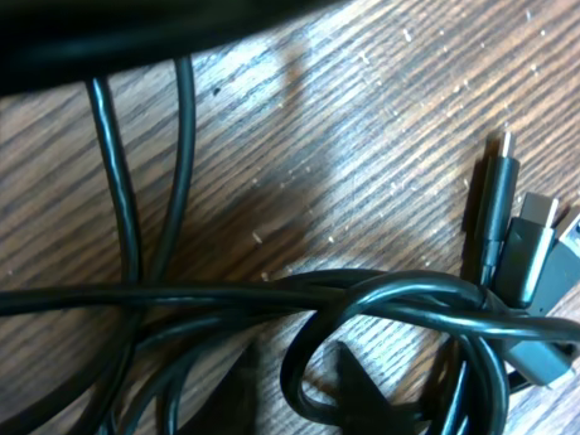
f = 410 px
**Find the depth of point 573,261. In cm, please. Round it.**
11

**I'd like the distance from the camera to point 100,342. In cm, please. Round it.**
10

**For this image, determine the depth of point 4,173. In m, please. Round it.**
0.10

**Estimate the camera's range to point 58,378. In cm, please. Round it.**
10

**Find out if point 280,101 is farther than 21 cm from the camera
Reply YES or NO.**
NO

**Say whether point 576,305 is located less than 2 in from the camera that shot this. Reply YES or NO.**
NO

